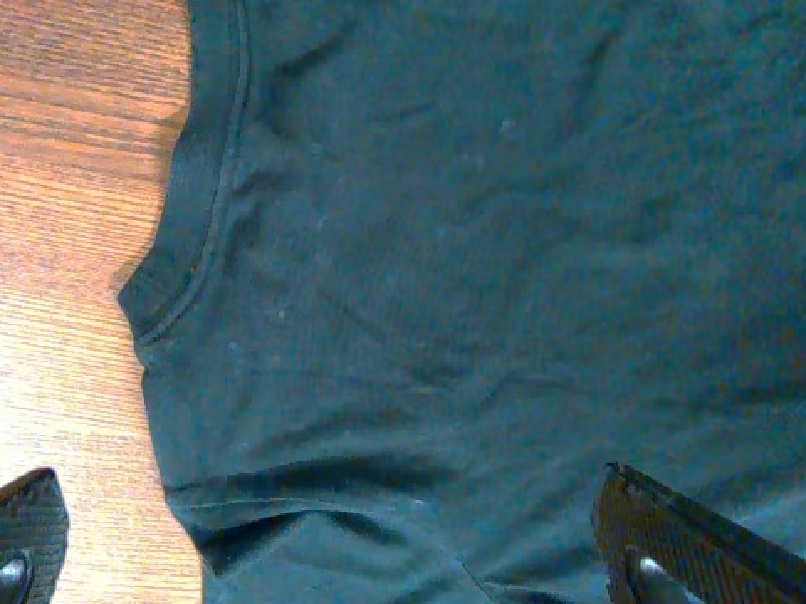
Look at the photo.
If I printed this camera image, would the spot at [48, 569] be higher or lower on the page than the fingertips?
lower
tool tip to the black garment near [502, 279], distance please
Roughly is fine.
approx 16 centimetres
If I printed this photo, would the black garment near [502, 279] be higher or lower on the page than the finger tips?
higher
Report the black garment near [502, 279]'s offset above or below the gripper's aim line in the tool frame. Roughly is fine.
2 centimetres down
